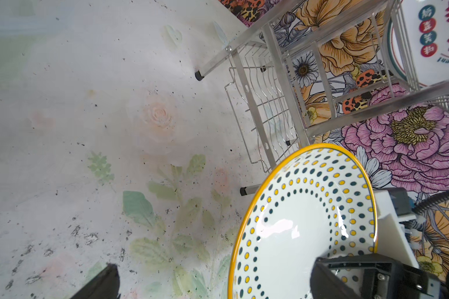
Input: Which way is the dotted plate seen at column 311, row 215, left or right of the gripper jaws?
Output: right
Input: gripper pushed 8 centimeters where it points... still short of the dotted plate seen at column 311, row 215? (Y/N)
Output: Y
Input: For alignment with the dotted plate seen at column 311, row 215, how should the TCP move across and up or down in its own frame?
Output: 10.6 centimeters right, 5.5 centimeters down
